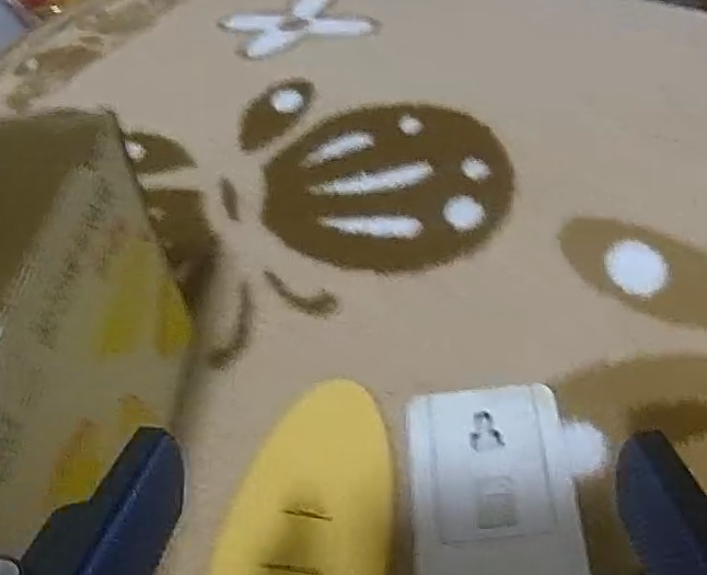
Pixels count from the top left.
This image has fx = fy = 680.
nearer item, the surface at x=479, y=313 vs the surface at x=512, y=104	the surface at x=479, y=313
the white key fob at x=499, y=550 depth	176 millimeters
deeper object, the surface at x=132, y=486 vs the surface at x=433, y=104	the surface at x=433, y=104
